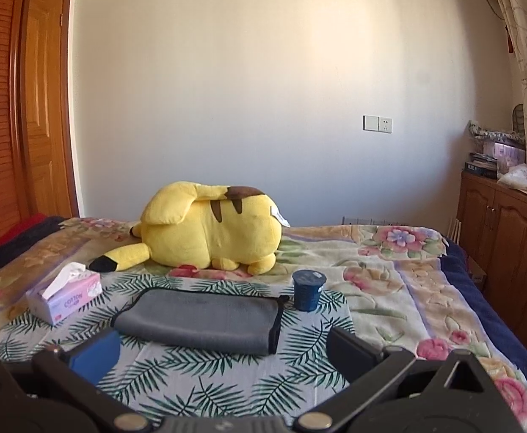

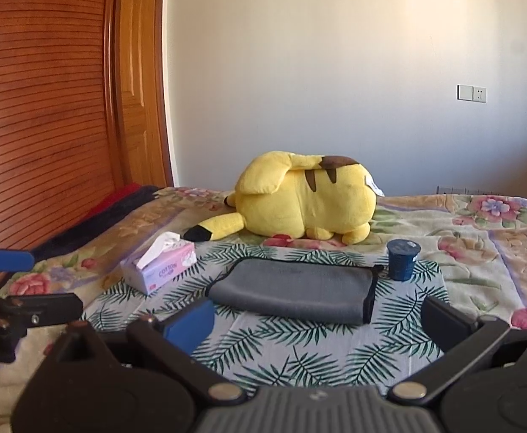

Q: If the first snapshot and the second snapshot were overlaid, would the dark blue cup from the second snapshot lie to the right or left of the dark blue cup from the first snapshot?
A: Right
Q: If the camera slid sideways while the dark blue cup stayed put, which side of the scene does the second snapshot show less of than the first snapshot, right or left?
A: Right
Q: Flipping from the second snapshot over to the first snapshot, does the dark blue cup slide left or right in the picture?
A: Left
